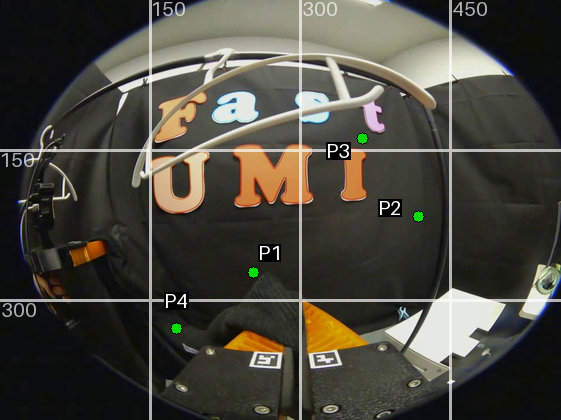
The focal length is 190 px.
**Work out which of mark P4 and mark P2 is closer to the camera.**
mark P4

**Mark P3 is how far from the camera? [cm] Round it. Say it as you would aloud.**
ninety-nine centimetres

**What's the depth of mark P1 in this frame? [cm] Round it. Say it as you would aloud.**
ninety centimetres

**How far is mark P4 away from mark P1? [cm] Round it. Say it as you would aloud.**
sixty-seven centimetres

